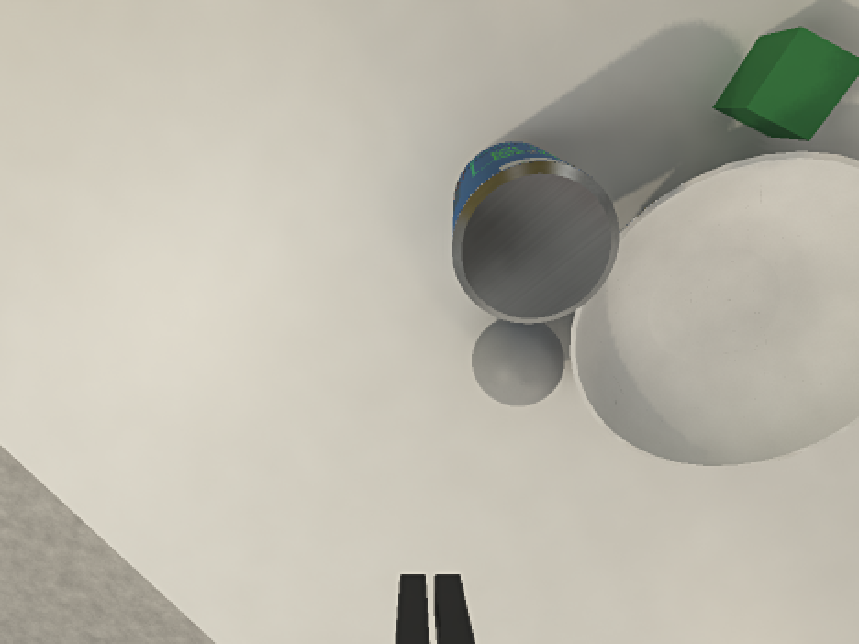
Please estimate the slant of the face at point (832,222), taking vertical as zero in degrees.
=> 53
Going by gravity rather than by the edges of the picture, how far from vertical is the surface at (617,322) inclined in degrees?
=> 63
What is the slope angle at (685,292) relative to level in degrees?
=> 0
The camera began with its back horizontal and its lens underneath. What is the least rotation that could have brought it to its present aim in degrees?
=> 22
